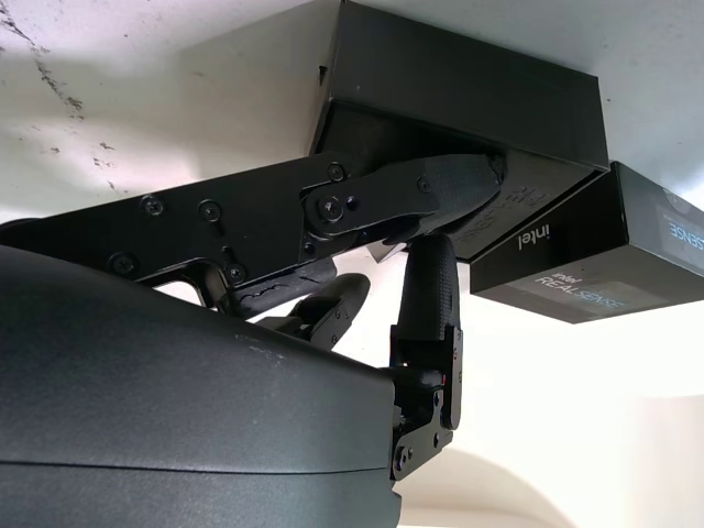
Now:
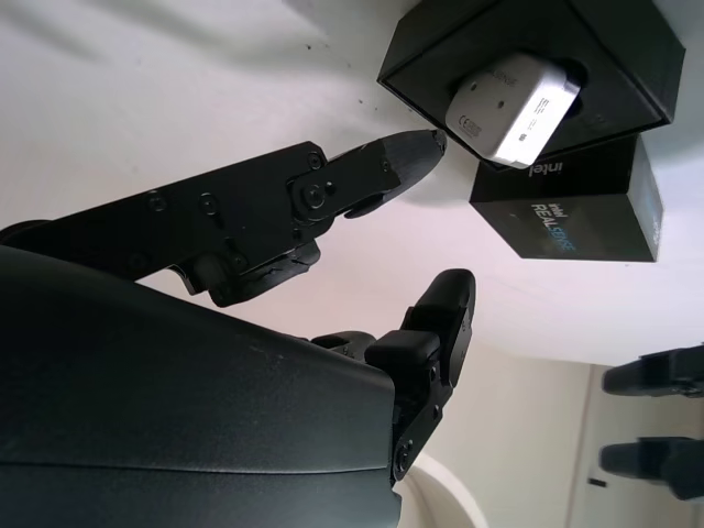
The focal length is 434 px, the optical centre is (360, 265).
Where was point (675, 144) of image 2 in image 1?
[678, 160]
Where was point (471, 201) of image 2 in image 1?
[473, 292]
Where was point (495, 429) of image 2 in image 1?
[685, 496]
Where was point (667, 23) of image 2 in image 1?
[557, 64]
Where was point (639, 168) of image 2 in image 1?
[642, 203]
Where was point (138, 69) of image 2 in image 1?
hidden
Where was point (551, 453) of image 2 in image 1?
out of view
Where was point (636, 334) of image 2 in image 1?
out of view
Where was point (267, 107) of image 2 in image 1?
hidden
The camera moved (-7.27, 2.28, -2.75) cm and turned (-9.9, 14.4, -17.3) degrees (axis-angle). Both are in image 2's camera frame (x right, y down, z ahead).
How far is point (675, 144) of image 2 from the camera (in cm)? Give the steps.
Same point in image 1: (678, 160)
Lens distortion: small
Without the rotation = (678, 160) rotated by (9.9, -14.4, 17.3) degrees = (567, 174)
Parallax in x = 567 - 675 = -108 px
Pixels from centre = 567 - 360 = 207 px
Depth = (focal length * move right - pixels from centre * move ahead) / parallax = (434 * (-7.27) - 207 * (-2.75)) / (-108) = (-3155.18 - (-569.25)) / (-108) = -2585.93 / (-108) = 23.9 cm
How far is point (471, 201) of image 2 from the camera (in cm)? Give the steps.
Same point in image 1: (473, 292)
Lens distortion: small
Without the rotation = (473, 292) rotated by (9.9, -14.4, 17.3) degrees = (361, 233)
Parallax in x = 361 - 471 = -110 px
Pixels from centre = 361 - 360 = 1 px
Depth = (focal length * move right - pixels from centre * move ahead) / parallax = (434 * (-7.27) - 1 * (-2.75)) / (-110) = (-3155.18 - (-2.75)) / (-110) = -3152.43 / (-110) = 28.7 cm
